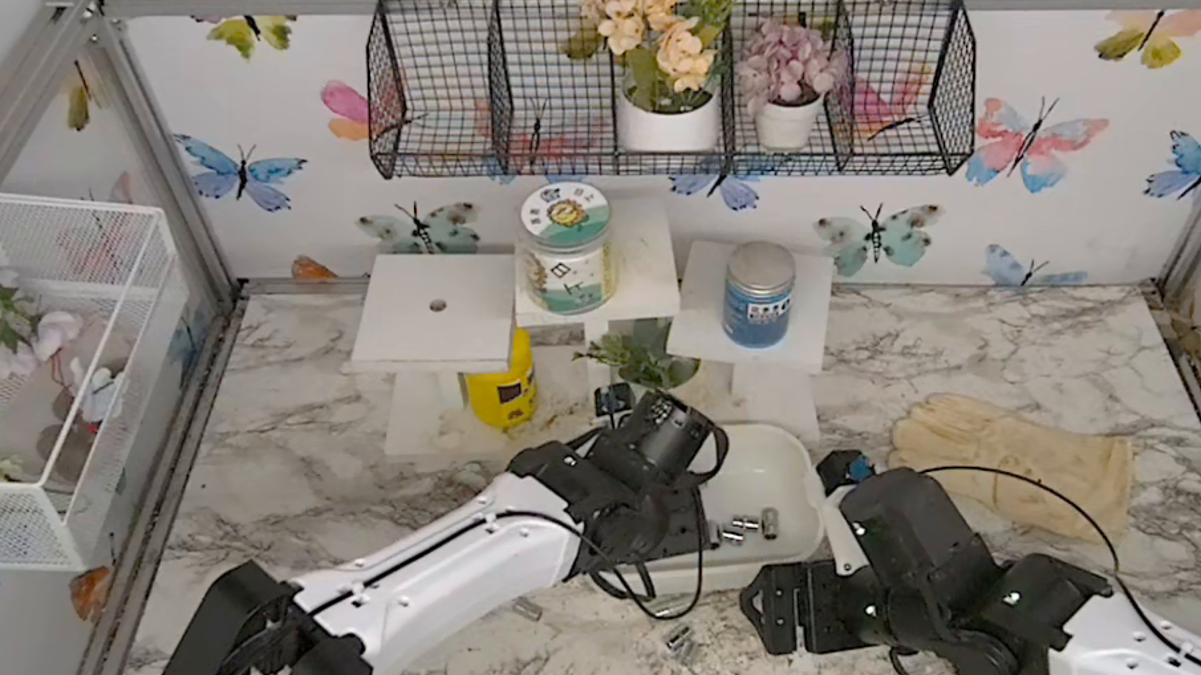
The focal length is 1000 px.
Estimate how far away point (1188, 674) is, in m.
0.519
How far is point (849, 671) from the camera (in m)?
0.926
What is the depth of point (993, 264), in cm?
124.6
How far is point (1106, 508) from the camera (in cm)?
103.6
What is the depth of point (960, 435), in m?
1.084
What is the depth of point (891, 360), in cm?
117.1
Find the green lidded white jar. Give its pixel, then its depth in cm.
(565, 226), 84.1 cm
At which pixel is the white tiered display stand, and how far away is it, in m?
(423, 324), 0.992 m
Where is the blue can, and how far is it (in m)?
(757, 284), 0.906 m
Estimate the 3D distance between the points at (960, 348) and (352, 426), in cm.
70.4
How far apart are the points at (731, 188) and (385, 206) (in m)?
0.412
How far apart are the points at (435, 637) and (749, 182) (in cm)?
76.5
